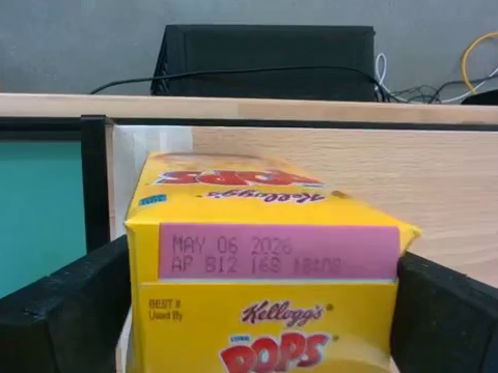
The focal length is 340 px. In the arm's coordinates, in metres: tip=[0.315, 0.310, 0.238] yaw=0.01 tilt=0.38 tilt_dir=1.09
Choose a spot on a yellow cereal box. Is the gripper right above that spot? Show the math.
Yellow cereal box: at (266, 258)
Going straight down, the gripper lands at: (247, 248)
Error right in the image ≈ -0.003 m
Error up in the image ≈ 0.004 m
Image right, in the arm's axes = (cos(yaw), sin(yaw)) = (cos(0.01), sin(0.01)) = (1.000, 0.010)
Image up, in the arm's axes = (-sin(yaw), cos(yaw)) = (-0.010, 1.000)
Move = error right × image right + error up × image up = -0.003 × (1.000, 0.010) + 0.004 × (-0.010, 1.000) = (-0.003, 0.004) m
Target = tip + move = (0.315, 0.310) + (-0.003, 0.004) = (0.312, 0.314) m
Length of the move = √((-0.003)² + 0.004²) = 0.005 m
Lined up (within 0.02 m)? 0.005 < 0.02, so yes
